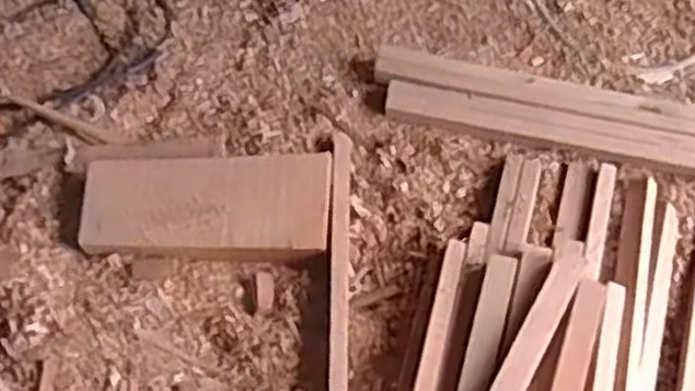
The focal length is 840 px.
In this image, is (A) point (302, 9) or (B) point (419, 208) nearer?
(B) point (419, 208)

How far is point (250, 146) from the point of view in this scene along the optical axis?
82.5 cm

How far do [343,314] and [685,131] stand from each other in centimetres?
37.2

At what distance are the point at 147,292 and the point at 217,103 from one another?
20.9 cm

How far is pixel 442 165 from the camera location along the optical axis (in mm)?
805

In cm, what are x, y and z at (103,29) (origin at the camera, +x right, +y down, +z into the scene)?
(-26.3, -18.0, 94.2)

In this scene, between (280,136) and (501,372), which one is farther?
(280,136)

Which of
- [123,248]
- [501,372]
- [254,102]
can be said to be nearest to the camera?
[501,372]

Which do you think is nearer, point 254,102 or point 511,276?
point 511,276

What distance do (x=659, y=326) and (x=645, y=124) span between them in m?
0.200

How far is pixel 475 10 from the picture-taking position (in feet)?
2.937

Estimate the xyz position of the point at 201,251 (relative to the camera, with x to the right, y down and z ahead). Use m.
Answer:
(-0.132, 0.051, 0.780)

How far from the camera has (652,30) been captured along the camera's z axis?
88.1cm

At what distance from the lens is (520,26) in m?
0.880

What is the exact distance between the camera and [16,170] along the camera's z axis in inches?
32.87

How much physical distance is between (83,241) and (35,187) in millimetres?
94

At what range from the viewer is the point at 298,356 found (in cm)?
71.9

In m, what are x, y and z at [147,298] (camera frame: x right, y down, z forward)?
(-0.177, 0.092, 0.759)

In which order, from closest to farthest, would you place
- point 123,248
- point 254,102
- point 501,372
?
point 501,372, point 123,248, point 254,102

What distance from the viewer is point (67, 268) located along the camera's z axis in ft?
2.534

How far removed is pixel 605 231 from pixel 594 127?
0.357 ft

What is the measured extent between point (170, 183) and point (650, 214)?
1.459ft

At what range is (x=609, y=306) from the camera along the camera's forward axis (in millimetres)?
688
